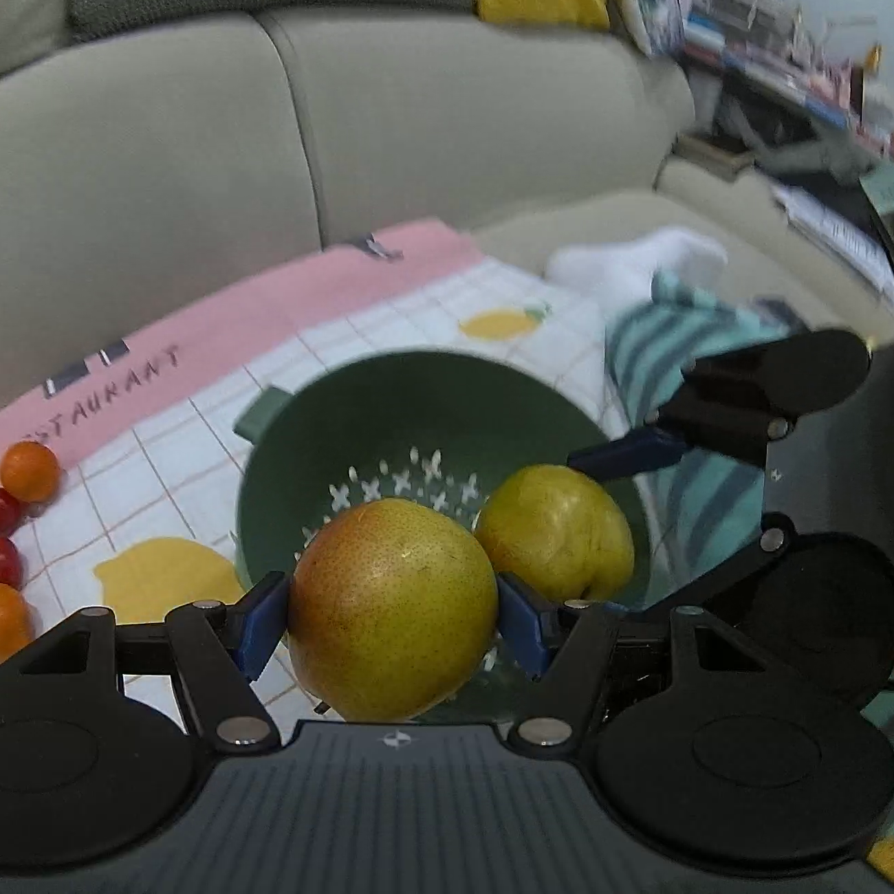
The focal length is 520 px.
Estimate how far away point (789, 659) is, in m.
0.08
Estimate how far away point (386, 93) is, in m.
0.45
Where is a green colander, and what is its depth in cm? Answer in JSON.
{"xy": [433, 430], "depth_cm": 30.9}
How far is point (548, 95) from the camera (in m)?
0.56
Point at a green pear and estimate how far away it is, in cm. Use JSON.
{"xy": [391, 616], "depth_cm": 11.7}
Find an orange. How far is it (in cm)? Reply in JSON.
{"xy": [28, 467], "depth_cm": 27.2}
